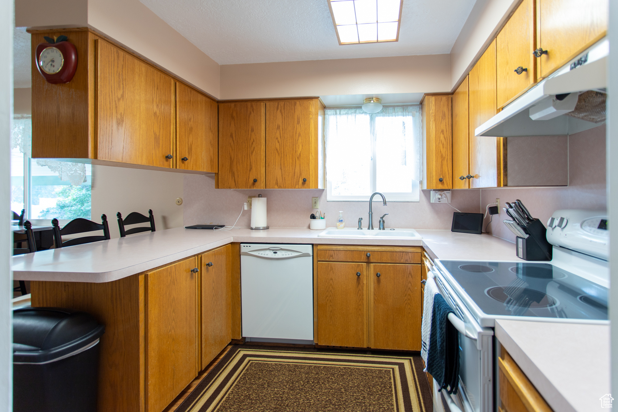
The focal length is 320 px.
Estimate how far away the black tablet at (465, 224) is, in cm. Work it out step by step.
Endpoints: (452, 222), (482, 222)
Real span ≈ 25.2 cm
Span in the image = 482 − 452 = 30 px
Distance from the camera = focal length × real span ÷ span in the image = 320 × 25.2 ÷ 30 = 268.8 cm
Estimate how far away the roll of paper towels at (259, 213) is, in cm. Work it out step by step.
Endpoints: (257, 197), (260, 229)
Real span ≈ 29.1 cm
Span in the image = √((260 − 257)² + (229 − 197)²) = 32 px
Distance from the camera = focal length × real span ÷ span in the image = 320 × 29.1 ÷ 32 = 291.0 cm
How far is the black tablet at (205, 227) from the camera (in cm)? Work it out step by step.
Endpoints: (185, 227), (225, 226)
Real span ≈ 36.7 cm
Span in the image = √((225 − 185)² + (227 − 226)²) = 40 px
Distance from the camera = focal length × real span ÷ span in the image = 320 × 36.7 ÷ 40 = 293.6 cm
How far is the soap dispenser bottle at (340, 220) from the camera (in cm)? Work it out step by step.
Endpoints: (340, 211), (340, 229)
Real span ≈ 16.6 cm
Span in the image = 229 − 211 = 18 px
Distance from the camera = focal length × real span ÷ span in the image = 320 × 16.6 ÷ 18 = 295.1 cm
